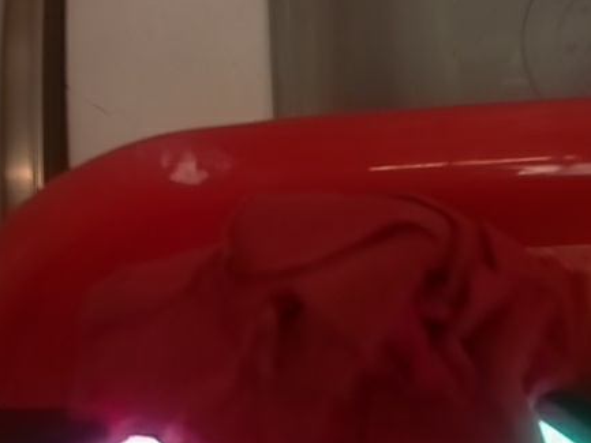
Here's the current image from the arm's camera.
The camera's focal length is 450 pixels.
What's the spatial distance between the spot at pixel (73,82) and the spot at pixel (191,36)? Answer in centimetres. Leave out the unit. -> 2.7
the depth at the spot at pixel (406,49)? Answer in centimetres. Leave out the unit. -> 8.0
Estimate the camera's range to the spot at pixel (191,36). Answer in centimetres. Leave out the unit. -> 8.9
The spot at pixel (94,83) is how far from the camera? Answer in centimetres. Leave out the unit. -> 9.3
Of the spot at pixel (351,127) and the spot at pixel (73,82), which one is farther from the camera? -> spot at pixel (73,82)
